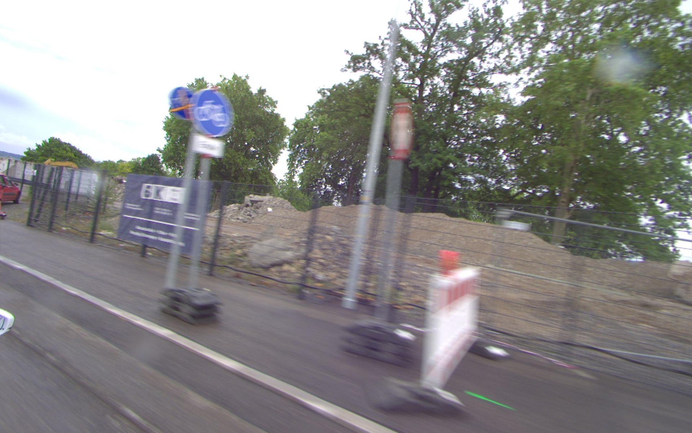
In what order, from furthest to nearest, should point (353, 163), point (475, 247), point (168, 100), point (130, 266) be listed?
point (353, 163) > point (475, 247) > point (130, 266) > point (168, 100)

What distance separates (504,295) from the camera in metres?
8.97

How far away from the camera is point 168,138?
64.4m

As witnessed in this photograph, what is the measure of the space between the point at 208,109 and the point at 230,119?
390mm

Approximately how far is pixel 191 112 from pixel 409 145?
282 centimetres

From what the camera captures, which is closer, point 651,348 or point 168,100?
point 168,100

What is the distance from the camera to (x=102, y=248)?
33.2 feet

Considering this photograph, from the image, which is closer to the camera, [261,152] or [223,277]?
[223,277]

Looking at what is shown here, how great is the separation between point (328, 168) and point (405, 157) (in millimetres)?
41312

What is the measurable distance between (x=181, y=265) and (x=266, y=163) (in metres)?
61.6

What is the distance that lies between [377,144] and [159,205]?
19.5ft

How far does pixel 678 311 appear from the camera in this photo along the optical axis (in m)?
12.7

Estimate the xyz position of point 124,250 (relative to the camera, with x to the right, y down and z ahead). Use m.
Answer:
(-6.32, 0.67, 10.08)

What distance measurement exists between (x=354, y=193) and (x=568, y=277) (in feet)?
109

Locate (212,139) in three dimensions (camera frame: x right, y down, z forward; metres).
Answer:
(-1.83, -1.13, 4.82)

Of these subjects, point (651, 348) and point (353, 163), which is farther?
point (353, 163)

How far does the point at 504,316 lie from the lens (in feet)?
23.7

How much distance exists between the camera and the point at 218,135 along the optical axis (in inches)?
192

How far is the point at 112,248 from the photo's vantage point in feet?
34.5

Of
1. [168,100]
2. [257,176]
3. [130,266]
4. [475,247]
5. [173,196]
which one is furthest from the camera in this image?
[257,176]

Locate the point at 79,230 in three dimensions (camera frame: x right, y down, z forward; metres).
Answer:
(-9.30, 0.14, 12.34)

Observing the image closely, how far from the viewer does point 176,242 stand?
8.63 m

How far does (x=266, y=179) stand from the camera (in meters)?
67.0
